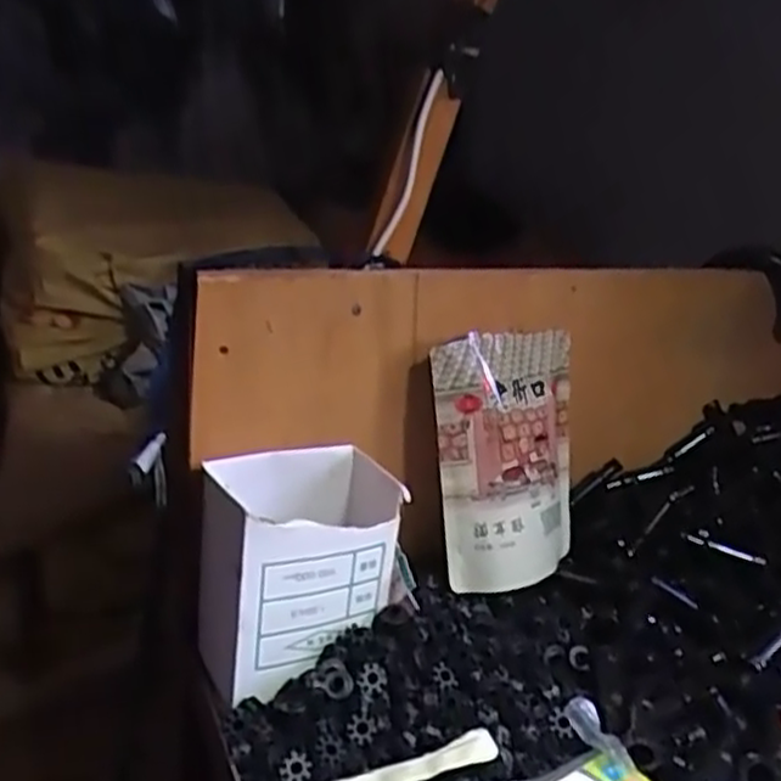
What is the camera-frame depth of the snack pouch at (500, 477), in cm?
65.5
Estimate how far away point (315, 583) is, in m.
0.558
